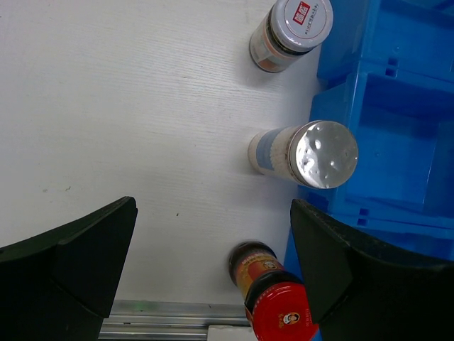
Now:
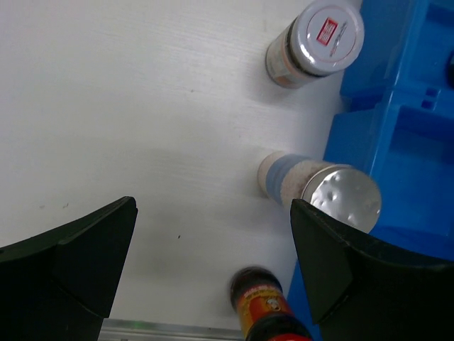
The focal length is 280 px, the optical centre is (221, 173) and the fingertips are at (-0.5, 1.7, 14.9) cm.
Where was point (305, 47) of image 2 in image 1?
[284, 26]
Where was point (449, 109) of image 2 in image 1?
[409, 76]
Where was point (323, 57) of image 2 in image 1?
[300, 35]
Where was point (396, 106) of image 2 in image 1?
[364, 73]
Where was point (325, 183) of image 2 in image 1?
[308, 133]
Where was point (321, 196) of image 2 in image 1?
[305, 145]
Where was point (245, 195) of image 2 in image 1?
[238, 173]
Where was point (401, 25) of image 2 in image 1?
[363, 7]
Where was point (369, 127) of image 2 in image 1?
[343, 96]
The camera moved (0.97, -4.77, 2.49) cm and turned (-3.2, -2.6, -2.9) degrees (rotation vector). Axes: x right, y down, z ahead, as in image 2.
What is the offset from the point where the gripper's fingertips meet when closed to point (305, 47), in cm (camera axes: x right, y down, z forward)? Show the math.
Same point in image 1: (284, 26)
Lens distortion: small
Corrected for the turn = (284, 26) rotated by (3.2, 2.6, 2.9) degrees = (308, 7)
Disparity in y = 7 - 47 = -40 px
Pixels from centre = 7 - 173 = -166 px
Depth = (focal length × move down - pixels from centre × move ahead) / disparity = (280 × (-4.77) - (-166) × 2.49) / (-40) = (-1335.6 - (-413.34)) / (-40) = -922.26 / (-40) = 23.1 cm
Right of the camera ≈ 7.1 cm
Down from the camera ≈ -10.6 cm
From the fingertips = (right, down, depth) - fingertips = (7.1, -10.6, 23.1) - (-0.5, 1.7, 14.9) = (7.6, -12.3, 8.2) cm
Would closing now pinch that exact spot? no
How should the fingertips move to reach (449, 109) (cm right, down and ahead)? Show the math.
Same point in image 1: (409, 76)
Lens distortion: small
Corrected for the turn = (409, 76) rotated by (3.2, 2.6, 2.9) degrees = (438, 65)
Disparity in y = 65 - 109 = -44 px
Pixels from centre = 65 - 173 = -108 px
Depth = (focal length × move down - pixels from centre × move ahead) / disparity = (280 × (-4.77) - (-108) × 2.49) / (-44) = (-1335.6 - (-268.92)) / (-44) = -1066.68 / (-44) = 24.2 cm
Right of the camera ≈ 20.0 cm
Down from the camera ≈ -5.7 cm
From the fingertips = (right, down, depth) - fingertips = (20.0, -5.7, 24.2) - (-0.5, 1.7, 14.9) = (20.5, -7.4, 9.3) cm
Would closing now pinch that exact spot? no
